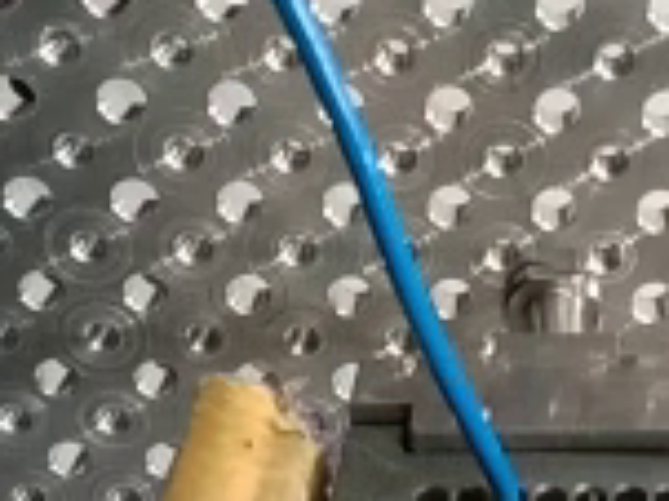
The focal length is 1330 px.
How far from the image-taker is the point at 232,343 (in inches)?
10.73

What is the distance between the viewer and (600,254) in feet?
0.834

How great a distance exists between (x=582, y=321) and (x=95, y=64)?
0.333ft

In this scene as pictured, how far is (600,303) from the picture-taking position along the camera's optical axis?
25.8 centimetres

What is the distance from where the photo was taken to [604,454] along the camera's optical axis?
0.403 ft

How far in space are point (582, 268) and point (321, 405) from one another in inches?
2.41

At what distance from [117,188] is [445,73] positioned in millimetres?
67

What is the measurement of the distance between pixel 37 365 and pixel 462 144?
0.326ft

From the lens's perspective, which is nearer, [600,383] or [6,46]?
[600,383]

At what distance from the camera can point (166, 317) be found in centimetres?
27.2

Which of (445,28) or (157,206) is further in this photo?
(157,206)

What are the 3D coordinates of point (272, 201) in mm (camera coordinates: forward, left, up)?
(257, 12, 9)

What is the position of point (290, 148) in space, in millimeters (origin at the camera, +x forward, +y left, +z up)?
(254, 8, 19)

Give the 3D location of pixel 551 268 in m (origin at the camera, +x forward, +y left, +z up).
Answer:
(0.255, -0.042, -0.003)

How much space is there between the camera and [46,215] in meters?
0.265

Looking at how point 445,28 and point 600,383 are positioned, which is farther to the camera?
point 445,28

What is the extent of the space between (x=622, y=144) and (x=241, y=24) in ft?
0.237

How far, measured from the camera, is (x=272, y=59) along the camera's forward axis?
0.802ft

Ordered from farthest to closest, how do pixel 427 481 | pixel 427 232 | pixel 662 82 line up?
pixel 427 232, pixel 662 82, pixel 427 481

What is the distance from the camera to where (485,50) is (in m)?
0.237

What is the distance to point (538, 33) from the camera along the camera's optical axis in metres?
0.235

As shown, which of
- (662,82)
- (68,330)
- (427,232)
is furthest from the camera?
(68,330)

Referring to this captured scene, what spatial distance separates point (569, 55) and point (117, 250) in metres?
0.095
